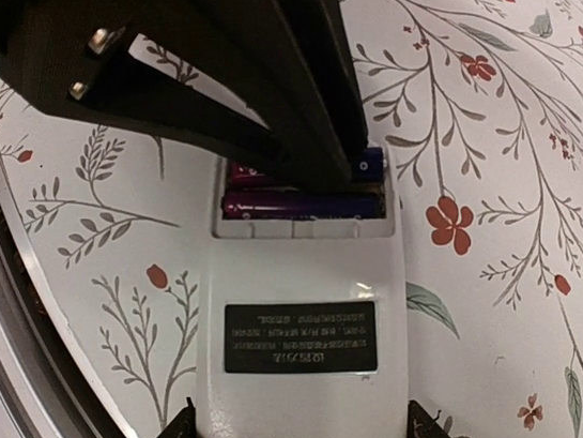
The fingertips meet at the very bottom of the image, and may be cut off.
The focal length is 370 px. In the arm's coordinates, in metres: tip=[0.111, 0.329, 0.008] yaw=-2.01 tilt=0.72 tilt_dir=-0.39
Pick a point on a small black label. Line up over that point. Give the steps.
Small black label: pixel (275, 338)
Going straight down, the gripper lands at: (299, 422)
Gap right in the image ≈ -0.004 m
Gap up in the image ≈ 0.025 m
Image right, in the arm's axes = (cos(yaw), sin(yaw)) = (cos(-2.01), sin(-2.01)) = (-0.425, -0.905)
Image up, in the arm's axes = (-sin(yaw), cos(yaw)) = (0.905, -0.425)
Move = gap right × image right + gap up × image up = -0.004 × (-0.425, -0.905) + 0.025 × (0.905, -0.425) = (0.024, -0.007) m
Target = tip + move = (0.111, 0.329) + (0.024, -0.007) = (0.135, 0.322) m
Distance to move = √(0.024² + (-0.007)²) = 0.025 m
Already lined up (within 0.02 m)? 0.025 ≥ 0.02, so no
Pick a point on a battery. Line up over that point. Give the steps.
Battery: pixel (240, 205)
Going straight down, the gripper lands at: (299, 422)
Gap right in the image ≈ -0.014 m
Gap up in the image ≈ 0.060 m
Image right, in the arm's axes = (cos(yaw), sin(yaw)) = (cos(-2.01), sin(-2.01)) = (-0.425, -0.905)
Image up, in the arm's axes = (-sin(yaw), cos(yaw)) = (0.905, -0.425)
Move = gap right × image right + gap up × image up = -0.014 × (-0.425, -0.905) + 0.060 × (0.905, -0.425) = (0.060, -0.013) m
Target = tip + move = (0.111, 0.329) + (0.060, -0.013) = (0.171, 0.316) m
Distance to move = √(0.060² + (-0.013)²) = 0.061 m
Already lined up (within 0.02 m)? 0.061 ≥ 0.02, so no
